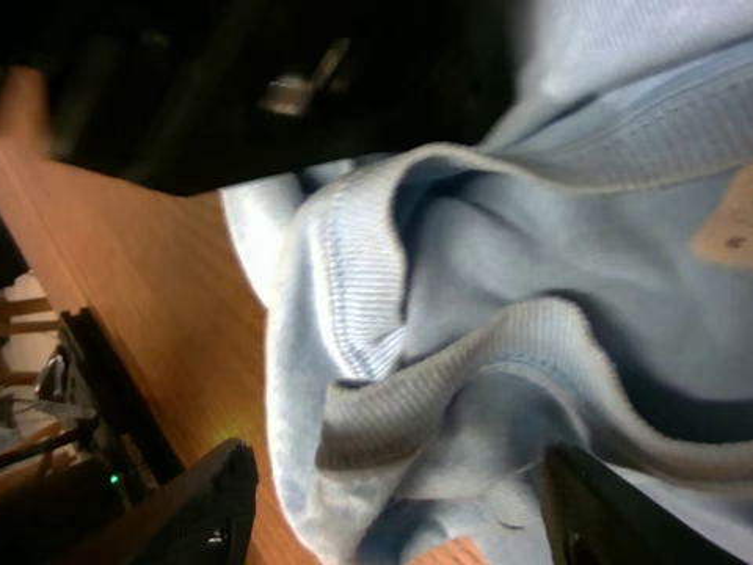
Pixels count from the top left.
left-right and up-down from the tool axis to the cloth seen at (424,339): 0.2in to the right / 0.5in up.
the cloth seen at (424,339) along-axis distance ahead of gripper: 0.9in.
